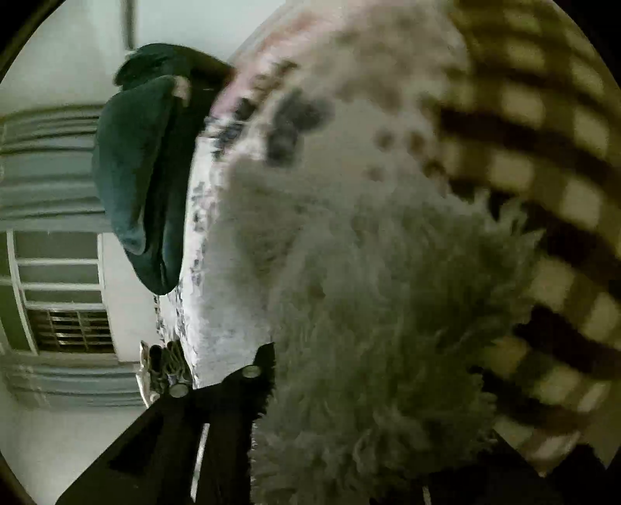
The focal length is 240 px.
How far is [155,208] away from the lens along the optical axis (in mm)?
419

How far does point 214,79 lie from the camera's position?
0.406m

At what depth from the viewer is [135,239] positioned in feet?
1.368

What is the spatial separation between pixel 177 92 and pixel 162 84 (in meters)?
0.046

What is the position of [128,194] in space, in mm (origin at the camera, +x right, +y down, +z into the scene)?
(-359, -136, 365)

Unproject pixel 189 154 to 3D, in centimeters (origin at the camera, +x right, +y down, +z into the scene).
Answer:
(-25.4, -22.9, 42.8)

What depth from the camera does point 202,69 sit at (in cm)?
36.9

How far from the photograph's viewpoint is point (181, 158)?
42.0cm

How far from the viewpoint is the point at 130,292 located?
1.581 meters

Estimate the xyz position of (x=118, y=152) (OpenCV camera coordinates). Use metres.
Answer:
(-0.350, -0.204, 0.302)

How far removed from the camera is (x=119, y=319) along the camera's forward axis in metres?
1.603

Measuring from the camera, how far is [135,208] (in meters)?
0.389

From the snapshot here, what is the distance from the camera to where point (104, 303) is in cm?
146.9
